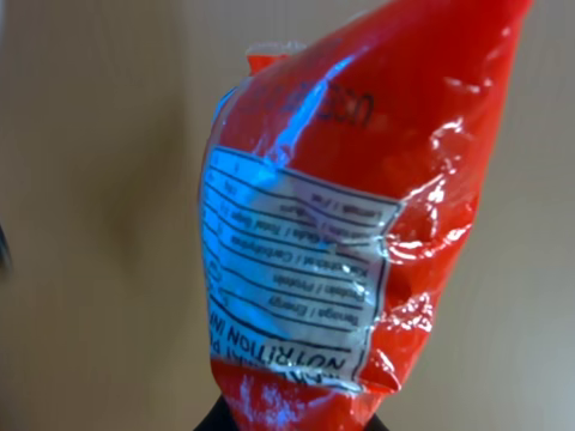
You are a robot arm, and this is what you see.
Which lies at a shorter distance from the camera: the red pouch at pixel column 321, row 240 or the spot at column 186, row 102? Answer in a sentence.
The red pouch at pixel column 321, row 240 and the spot at column 186, row 102 differ in depth, and the closer of them is the red pouch at pixel column 321, row 240.
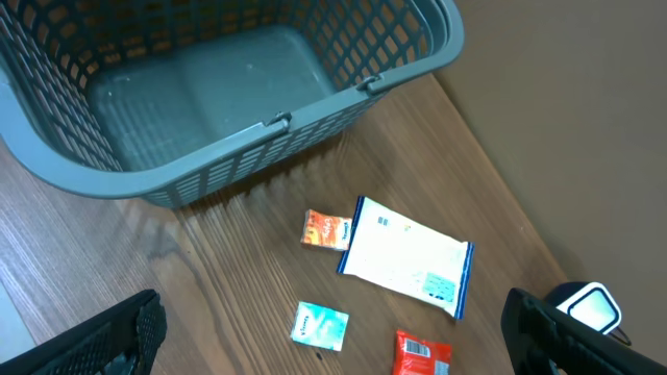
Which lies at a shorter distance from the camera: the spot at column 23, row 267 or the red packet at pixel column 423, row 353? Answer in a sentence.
The spot at column 23, row 267 and the red packet at pixel column 423, row 353 differ in depth, and the closer of them is the spot at column 23, row 267.
